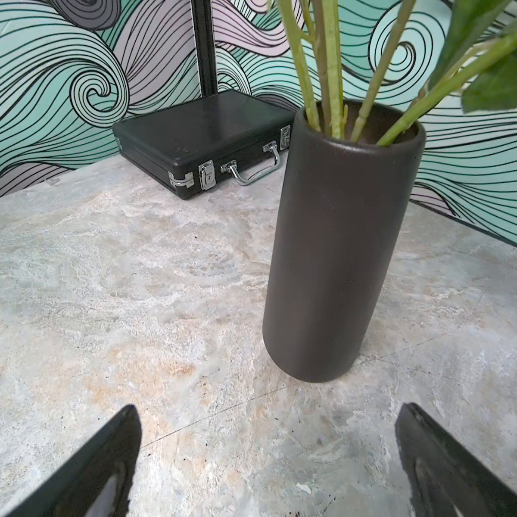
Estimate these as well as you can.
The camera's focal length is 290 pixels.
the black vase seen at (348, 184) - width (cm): 8
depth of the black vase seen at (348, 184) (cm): 15
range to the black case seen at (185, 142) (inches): 19
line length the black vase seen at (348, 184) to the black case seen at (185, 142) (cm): 40
